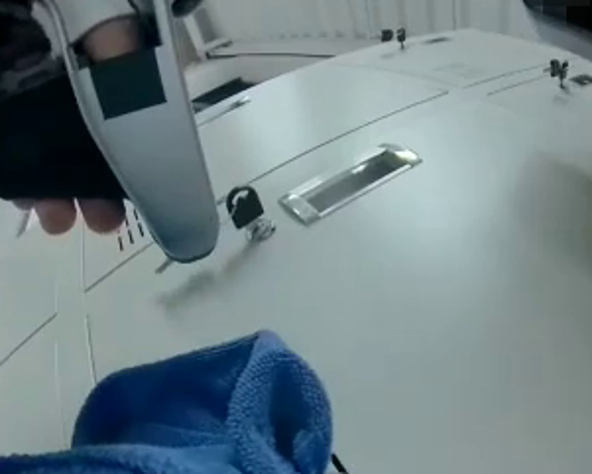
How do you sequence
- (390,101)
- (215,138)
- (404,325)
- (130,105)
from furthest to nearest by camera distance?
(215,138) → (390,101) → (404,325) → (130,105)

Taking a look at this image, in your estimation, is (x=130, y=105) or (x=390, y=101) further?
(x=390, y=101)

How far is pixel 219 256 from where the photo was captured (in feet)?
0.644

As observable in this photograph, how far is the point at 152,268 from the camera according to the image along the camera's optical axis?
208mm

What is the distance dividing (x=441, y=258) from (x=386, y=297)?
40mm

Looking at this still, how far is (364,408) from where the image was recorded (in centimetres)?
10.5

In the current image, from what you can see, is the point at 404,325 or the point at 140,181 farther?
the point at 404,325

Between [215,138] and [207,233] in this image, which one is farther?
[215,138]

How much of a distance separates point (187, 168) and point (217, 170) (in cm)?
20.1

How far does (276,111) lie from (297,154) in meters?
0.134

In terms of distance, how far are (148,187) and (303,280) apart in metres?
0.095

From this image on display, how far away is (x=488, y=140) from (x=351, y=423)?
0.818 ft

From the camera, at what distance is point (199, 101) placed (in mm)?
3630

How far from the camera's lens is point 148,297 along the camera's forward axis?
0.611 ft

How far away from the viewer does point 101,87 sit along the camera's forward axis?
7.9 centimetres

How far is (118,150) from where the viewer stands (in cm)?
8.9

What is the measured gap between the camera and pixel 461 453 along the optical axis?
8.3cm

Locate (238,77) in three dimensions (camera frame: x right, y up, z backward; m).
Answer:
(-0.711, 2.078, -3.803)

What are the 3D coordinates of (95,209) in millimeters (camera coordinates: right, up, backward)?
(-83, 15, -113)

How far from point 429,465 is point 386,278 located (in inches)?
3.63

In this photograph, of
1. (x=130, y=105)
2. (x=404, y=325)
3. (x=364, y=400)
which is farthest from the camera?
(x=404, y=325)

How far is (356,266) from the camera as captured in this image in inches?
6.39

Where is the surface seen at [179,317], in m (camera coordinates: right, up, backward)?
(-0.070, -0.046, -0.166)
